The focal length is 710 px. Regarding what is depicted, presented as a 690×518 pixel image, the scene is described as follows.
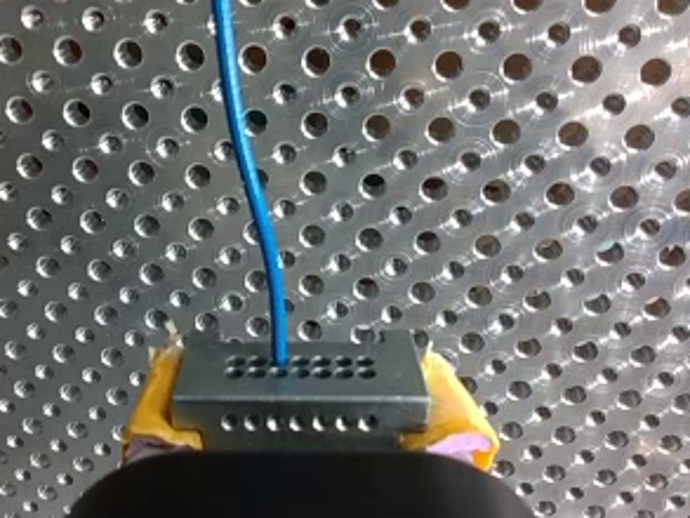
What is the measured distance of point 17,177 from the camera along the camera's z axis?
0.245 m

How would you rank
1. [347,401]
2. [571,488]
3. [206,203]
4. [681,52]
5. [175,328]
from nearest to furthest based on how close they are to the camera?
[347,401]
[681,52]
[206,203]
[175,328]
[571,488]

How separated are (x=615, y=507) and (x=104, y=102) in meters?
0.255

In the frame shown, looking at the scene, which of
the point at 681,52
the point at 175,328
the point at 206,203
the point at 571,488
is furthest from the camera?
the point at 571,488

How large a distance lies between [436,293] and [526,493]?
0.104m

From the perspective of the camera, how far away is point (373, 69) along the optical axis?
22.4 cm

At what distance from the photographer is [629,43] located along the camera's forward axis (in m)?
0.217

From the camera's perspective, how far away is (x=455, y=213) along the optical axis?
24.7cm

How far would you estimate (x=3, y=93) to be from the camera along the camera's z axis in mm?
231

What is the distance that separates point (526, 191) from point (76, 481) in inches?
9.15

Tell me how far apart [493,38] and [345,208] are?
0.235 feet

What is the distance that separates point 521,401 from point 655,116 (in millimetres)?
115

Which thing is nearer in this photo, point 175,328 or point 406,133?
point 406,133

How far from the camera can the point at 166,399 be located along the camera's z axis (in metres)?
0.119

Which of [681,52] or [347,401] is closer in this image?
[347,401]

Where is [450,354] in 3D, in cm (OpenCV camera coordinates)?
(4.0, 3.6, 27.1)

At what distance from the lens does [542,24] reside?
0.215m

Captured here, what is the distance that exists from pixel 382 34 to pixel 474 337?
0.116 meters

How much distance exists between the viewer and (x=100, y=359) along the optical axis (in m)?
0.281

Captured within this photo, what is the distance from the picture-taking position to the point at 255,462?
0.080 meters

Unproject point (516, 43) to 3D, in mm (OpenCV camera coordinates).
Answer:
(51, -64, 218)

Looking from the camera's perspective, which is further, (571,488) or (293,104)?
(571,488)

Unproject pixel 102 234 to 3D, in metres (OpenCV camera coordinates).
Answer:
(-0.089, -0.009, 0.254)
